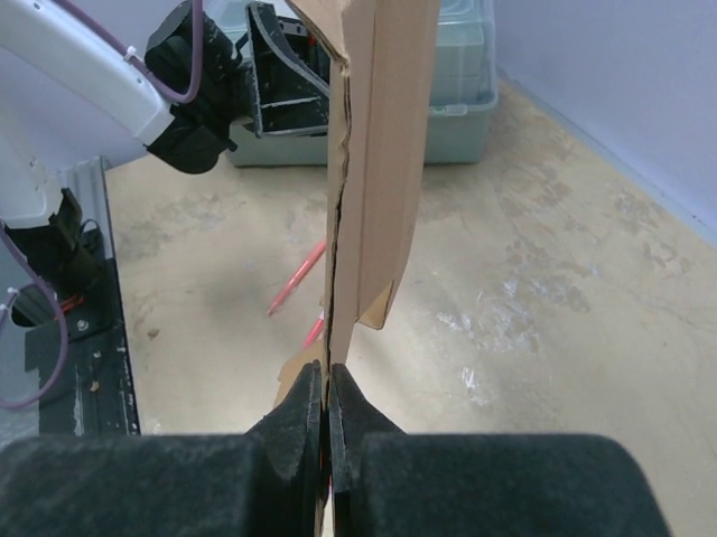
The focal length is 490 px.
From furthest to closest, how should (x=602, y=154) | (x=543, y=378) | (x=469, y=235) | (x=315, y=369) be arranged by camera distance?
(x=602, y=154), (x=469, y=235), (x=543, y=378), (x=315, y=369)

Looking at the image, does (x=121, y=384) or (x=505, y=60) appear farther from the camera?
(x=505, y=60)

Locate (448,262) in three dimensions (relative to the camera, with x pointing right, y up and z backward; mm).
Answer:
(115, 8, -632)

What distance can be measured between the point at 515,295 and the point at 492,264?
5.3 cm

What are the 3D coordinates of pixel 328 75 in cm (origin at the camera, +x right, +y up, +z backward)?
(-2.7, 17.3, -43.6)

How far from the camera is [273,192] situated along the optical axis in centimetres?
75.4

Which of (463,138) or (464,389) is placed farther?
(463,138)

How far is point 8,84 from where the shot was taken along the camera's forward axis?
0.719m

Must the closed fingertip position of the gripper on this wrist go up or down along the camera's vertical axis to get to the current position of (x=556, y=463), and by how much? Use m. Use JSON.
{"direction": "up", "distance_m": 0.024}

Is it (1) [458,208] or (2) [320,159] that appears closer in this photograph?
(1) [458,208]

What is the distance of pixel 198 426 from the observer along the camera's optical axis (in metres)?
0.531

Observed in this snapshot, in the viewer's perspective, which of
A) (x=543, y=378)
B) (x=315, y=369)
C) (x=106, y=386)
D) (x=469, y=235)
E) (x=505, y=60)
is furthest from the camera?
(x=505, y=60)

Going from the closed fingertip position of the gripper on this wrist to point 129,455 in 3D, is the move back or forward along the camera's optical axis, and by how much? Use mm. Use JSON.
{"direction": "back", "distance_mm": 112}

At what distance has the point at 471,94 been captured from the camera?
63.7cm

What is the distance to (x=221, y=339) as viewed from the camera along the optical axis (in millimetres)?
597

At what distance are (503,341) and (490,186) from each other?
0.255 metres

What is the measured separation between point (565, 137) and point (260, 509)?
2.678ft

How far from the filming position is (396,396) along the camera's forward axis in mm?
527

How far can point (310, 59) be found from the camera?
440 millimetres

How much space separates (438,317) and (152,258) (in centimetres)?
41.7

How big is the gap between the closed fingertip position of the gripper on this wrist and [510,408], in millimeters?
411

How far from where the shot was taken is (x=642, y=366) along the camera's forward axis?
0.520m

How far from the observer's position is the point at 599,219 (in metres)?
0.649

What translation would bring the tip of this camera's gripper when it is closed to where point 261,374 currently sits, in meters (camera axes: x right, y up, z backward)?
(-0.103, -0.086, -0.415)

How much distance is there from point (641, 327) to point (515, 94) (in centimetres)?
46.6

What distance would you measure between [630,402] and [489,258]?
0.733ft

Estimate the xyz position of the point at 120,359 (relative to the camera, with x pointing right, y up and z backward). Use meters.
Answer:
(-0.298, -0.114, -0.590)
